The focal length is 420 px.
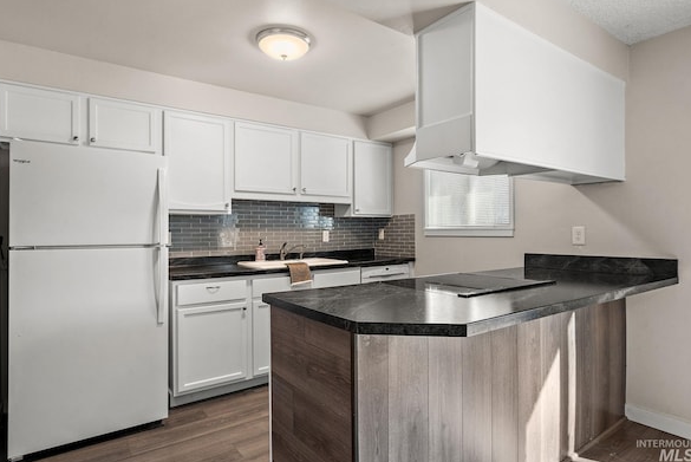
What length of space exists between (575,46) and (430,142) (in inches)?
42.2

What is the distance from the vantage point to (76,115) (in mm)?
2785

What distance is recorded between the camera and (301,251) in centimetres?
414

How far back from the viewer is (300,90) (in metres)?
3.52

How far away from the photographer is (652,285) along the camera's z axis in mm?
2121

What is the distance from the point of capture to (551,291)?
1882 mm

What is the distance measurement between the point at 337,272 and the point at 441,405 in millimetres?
2208

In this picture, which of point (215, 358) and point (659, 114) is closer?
point (659, 114)

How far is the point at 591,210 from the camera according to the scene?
8.95ft

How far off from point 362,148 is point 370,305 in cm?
294

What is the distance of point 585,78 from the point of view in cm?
228

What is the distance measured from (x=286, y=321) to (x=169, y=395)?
1.77 m

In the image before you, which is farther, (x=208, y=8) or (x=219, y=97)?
(x=219, y=97)

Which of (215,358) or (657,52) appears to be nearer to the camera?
(657,52)

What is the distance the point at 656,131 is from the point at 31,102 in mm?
3853

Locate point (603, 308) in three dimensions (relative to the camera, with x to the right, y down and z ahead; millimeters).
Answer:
(1475, 446, 2400)

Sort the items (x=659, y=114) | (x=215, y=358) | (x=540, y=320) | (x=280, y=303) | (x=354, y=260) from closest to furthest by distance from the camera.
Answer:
(x=280, y=303) → (x=540, y=320) → (x=659, y=114) → (x=215, y=358) → (x=354, y=260)

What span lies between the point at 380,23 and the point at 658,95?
72.1 inches

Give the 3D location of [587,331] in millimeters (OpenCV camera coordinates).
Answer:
(1313, 544, 2273)

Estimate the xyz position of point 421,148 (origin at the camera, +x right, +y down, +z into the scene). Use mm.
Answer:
(342, -375, 1892)

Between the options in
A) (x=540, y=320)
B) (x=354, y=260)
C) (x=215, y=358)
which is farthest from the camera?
(x=354, y=260)

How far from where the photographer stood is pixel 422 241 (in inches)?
163

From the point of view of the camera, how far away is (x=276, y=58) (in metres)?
2.66
